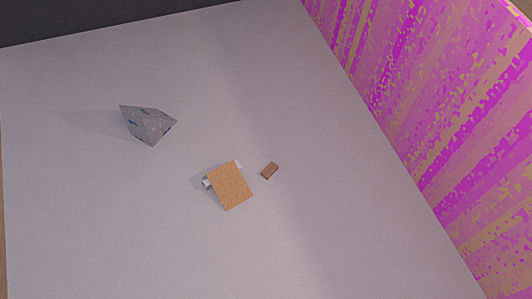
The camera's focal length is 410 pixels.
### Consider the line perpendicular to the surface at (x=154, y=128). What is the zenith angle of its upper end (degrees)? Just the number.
90

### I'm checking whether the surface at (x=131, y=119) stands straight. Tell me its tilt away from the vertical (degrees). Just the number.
0

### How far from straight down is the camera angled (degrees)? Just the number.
32

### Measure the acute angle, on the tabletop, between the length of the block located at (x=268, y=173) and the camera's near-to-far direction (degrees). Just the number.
36

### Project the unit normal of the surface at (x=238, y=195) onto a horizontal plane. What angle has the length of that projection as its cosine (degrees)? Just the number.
69

